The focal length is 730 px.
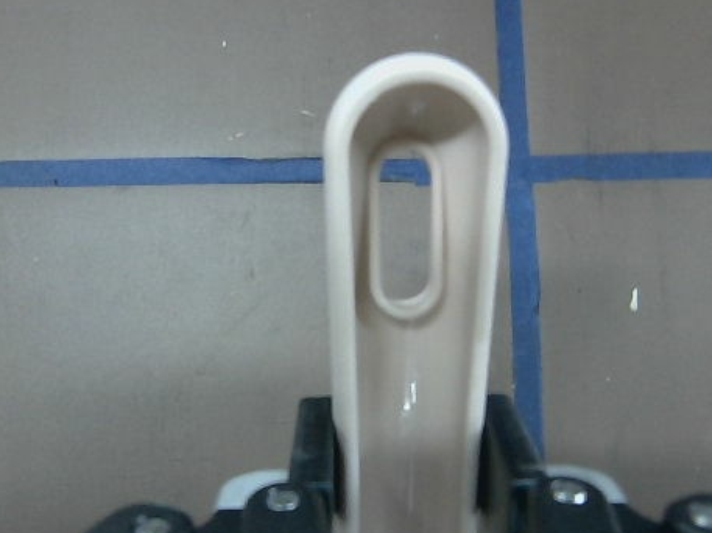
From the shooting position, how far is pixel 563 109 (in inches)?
10.48

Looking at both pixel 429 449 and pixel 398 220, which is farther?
pixel 398 220

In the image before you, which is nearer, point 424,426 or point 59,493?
point 424,426

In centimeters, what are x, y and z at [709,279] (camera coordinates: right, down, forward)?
(12.6, 0.5, 26.0)

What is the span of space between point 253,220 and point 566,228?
113 mm

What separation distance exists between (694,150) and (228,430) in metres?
0.196

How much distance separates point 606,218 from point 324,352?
0.112 m

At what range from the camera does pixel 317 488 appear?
117 mm

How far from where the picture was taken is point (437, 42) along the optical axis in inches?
10.60

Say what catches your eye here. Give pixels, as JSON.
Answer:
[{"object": "dustpan handle", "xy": [416, 287]}]

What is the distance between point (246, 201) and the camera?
265 mm

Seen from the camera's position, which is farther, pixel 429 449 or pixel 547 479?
pixel 429 449

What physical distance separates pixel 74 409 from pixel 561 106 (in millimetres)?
207

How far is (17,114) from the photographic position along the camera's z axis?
27.0 centimetres

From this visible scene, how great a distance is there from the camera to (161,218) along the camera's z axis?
26.5 centimetres

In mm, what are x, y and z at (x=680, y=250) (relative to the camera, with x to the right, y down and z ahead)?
(116, -6, 261)

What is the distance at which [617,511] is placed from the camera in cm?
10.9

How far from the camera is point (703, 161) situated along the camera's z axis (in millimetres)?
264
